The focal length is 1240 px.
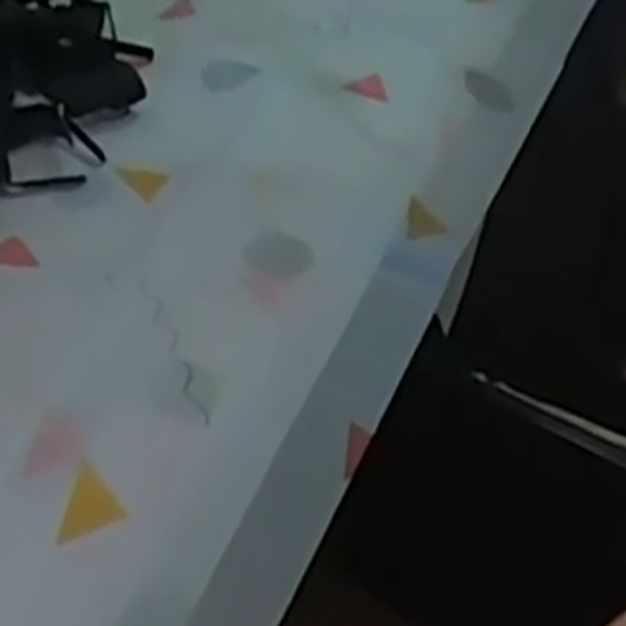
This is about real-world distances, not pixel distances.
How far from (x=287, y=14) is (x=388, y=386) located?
28.5 centimetres

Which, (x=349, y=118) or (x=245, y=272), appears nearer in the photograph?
(x=245, y=272)

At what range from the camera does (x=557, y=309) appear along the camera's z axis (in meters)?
1.192

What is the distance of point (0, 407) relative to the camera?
1.579 feet

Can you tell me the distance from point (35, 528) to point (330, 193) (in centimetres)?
22.1

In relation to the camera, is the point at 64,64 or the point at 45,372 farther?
the point at 64,64

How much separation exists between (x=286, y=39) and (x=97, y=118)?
0.118 metres

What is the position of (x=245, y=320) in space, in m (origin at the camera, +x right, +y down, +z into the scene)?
(-0.028, 0.003, 0.513)

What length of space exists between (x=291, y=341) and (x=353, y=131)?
16.1cm

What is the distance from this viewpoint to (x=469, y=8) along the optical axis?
0.716 meters

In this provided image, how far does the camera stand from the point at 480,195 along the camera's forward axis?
1.992 feet

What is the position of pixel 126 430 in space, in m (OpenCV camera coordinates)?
(-0.071, 0.045, 0.474)

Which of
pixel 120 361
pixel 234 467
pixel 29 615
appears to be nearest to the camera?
pixel 29 615

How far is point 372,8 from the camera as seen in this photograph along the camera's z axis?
71.3 centimetres

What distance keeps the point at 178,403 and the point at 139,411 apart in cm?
1.5

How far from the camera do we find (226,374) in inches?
19.28

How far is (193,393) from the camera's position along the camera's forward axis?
1.595 ft

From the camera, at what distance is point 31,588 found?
41.9cm

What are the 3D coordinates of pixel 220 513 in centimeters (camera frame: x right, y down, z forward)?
(-3.3, 7.1, 44.2)

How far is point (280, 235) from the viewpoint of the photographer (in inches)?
21.81

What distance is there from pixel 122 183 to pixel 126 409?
0.496 feet

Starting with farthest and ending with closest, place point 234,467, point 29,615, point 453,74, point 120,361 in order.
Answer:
point 453,74
point 120,361
point 234,467
point 29,615

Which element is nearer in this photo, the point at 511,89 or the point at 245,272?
the point at 245,272
